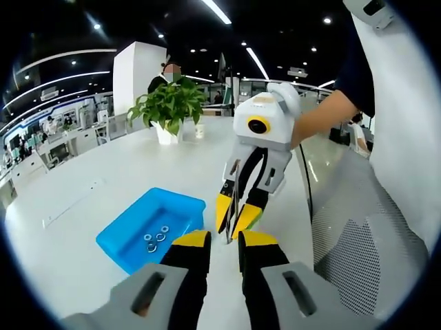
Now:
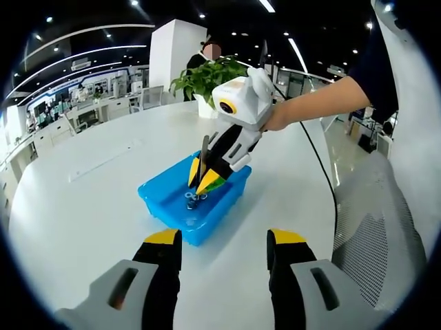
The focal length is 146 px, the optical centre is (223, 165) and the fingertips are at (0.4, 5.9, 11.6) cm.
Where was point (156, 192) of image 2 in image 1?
[115, 239]
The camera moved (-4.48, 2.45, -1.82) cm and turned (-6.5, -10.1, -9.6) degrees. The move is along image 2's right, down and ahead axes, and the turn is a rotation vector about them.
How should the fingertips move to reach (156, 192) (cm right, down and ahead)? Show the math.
Same point in image 1: (115, 239)
Lens distortion: too large to triangulate
Estimated depth ≈ 22.5 cm
Right of the camera ≈ -11.4 cm
Down from the camera ≈ 4.6 cm
From the fingertips = (right, down, depth) - fingertips = (-11.4, 4.6, 22.5) - (0.4, 5.9, 11.6) = (-11.8, -1.3, 10.9) cm
Is that point where the fingertips would close? no
